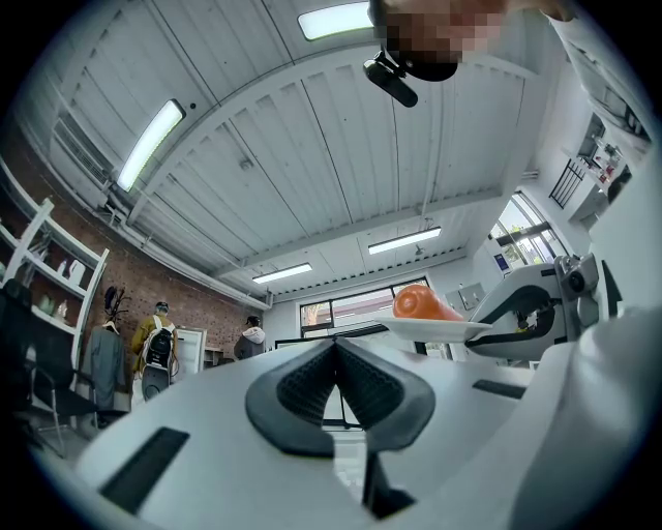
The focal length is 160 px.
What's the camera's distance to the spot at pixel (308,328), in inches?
162.0

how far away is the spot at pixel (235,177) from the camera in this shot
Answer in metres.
1.490

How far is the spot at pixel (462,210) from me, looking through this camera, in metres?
2.291

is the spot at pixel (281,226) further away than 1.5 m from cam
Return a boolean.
True

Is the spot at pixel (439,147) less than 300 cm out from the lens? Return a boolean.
True

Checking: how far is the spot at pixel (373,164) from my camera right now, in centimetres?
159.1

